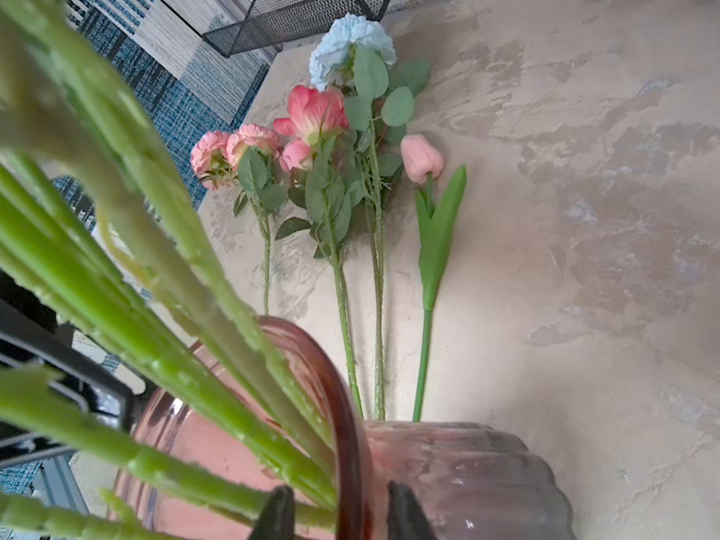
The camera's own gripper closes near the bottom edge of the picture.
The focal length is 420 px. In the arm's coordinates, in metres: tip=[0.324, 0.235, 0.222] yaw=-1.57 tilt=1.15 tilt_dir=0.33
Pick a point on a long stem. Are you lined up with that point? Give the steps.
Long stem: at (418, 405)
Going straight down, the gripper lands at: (345, 516)
Offset right in the picture ≈ -0.082 m (as if seen from straight overhead; perspective puts the point's pixel right of the landing spot)
Offset up in the picture ≈ 0.091 m
Picture right, in the arm's axes = (cos(yaw), sin(yaw)) = (cos(-1.57), sin(-1.57)) = (0.001, -1.000)
Picture up, in the arm's axes = (-sin(yaw), cos(yaw)) = (1.000, 0.001)
Move = offset right · picture right + offset up · picture up = -0.082 · (0.001, -1.000) + 0.091 · (1.000, 0.001) = (0.091, 0.082) m
Goal = tip + move = (0.324, 0.235) + (0.091, 0.082) = (0.415, 0.317) m
Distance to move = √(0.091² + 0.082²) = 0.122 m
Lined up (within 0.02 m)? 0.122 ≥ 0.02, so no
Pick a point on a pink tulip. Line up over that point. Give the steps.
Pink tulip: at (422, 159)
Going straight down, the gripper lands at: (345, 516)
Offset right in the picture ≈ -0.041 m (as if seen from straight overhead; perspective puts the point's pixel right of the landing spot)
Offset up in the picture ≈ 0.287 m
Picture right, in the arm's axes = (cos(yaw), sin(yaw)) = (cos(-1.57), sin(-1.57)) = (0.001, -1.000)
Picture up, in the arm's axes = (-sin(yaw), cos(yaw)) = (1.000, 0.001)
Move = offset right · picture right + offset up · picture up = -0.041 · (0.001, -1.000) + 0.287 · (1.000, 0.001) = (0.287, 0.041) m
Goal = tip + move = (0.324, 0.235) + (0.287, 0.041) = (0.611, 0.276) m
Distance to move = √(0.287² + 0.041²) = 0.290 m
Lined up before the move (within 0.02 m)? 0.290 ≥ 0.02, so no
